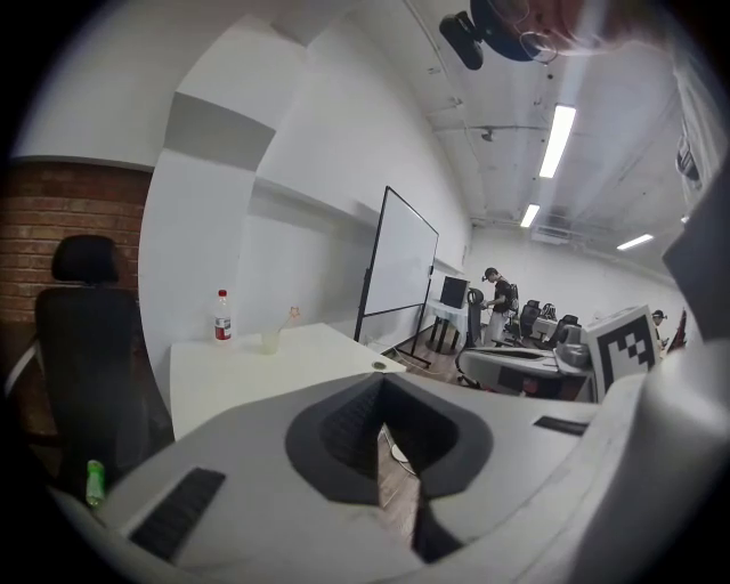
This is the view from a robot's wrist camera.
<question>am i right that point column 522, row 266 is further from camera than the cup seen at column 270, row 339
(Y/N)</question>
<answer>Y</answer>
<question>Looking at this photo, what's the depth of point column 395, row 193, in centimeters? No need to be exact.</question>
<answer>Somewhere near 109 cm.</answer>
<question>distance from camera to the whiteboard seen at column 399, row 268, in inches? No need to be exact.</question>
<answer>The depth is 54 in.</answer>
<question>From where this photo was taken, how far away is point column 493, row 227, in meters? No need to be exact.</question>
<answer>The depth is 4.16 m.</answer>
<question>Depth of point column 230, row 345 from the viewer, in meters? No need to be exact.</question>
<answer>The depth is 0.56 m.</answer>
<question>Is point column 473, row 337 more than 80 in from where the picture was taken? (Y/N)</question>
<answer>N</answer>
